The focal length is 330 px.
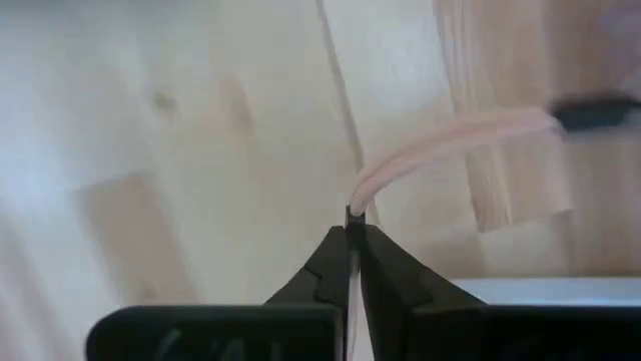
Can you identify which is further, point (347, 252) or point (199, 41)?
point (199, 41)

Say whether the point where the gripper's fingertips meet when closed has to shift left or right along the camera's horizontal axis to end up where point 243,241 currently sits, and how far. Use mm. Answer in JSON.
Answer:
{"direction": "left", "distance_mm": 48}

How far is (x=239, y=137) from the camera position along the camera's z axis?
0.15 m

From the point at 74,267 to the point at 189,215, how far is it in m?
0.07

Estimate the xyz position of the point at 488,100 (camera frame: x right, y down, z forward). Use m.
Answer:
(0.075, -0.037, 0.145)

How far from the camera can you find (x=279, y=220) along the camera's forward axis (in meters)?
0.15

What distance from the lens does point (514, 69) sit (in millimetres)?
143

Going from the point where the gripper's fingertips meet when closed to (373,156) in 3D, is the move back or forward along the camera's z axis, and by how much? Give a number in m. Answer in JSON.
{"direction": "forward", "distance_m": 0.041}

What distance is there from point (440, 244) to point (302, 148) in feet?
0.26

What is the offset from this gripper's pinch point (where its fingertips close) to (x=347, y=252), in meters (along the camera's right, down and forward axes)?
(-0.004, -0.001, -0.026)

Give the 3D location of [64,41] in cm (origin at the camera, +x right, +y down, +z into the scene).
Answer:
(-11.2, -6.2, 14.0)

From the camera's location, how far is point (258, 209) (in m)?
0.15

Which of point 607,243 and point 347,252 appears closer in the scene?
point 347,252

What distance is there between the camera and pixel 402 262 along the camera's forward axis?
7.6 cm

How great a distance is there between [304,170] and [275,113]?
2.9cm

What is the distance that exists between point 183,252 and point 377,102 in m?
0.12

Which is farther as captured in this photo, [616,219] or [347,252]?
[616,219]

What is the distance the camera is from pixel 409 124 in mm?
147

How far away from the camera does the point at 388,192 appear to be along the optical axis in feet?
0.50

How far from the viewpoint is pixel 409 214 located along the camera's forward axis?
15.5 cm

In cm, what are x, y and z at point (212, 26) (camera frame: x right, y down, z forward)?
(-4.7, -6.8, 14.0)

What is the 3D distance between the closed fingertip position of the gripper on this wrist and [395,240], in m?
0.06

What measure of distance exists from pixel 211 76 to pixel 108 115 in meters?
0.05

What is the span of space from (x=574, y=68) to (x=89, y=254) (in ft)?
0.80

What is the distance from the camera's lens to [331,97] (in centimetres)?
14.5
